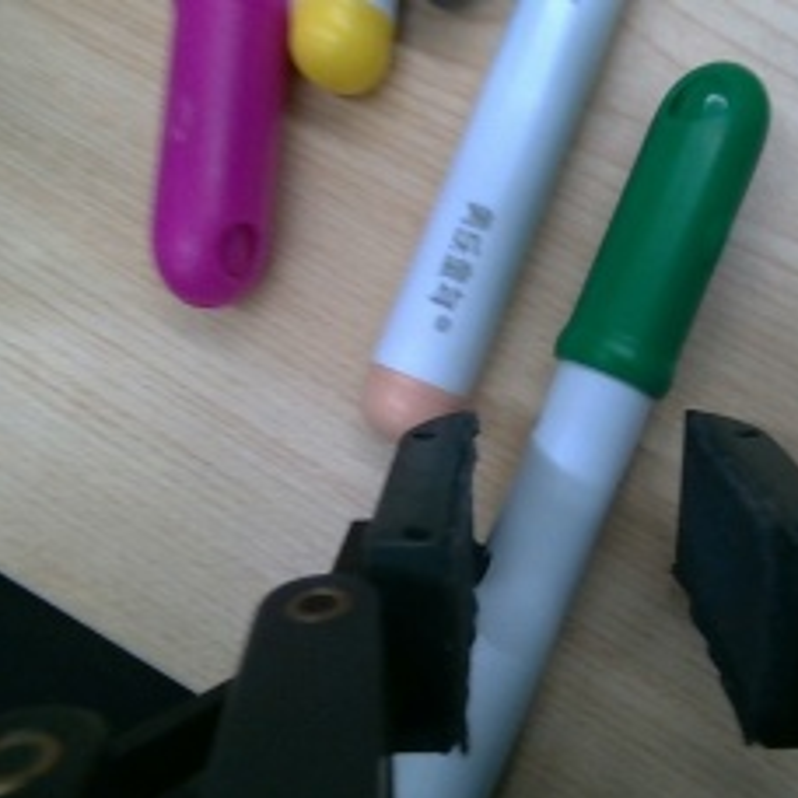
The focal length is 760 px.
1. If the green cap at (624,334) is nudged a bit to the right in the camera view, does the horizontal gap between it and the yellow cap at (351,68) shrink?
no
2. Which word wrongly describes where the yellow cap at (351,68) is relative to the green cap at (624,334), right or left?
right
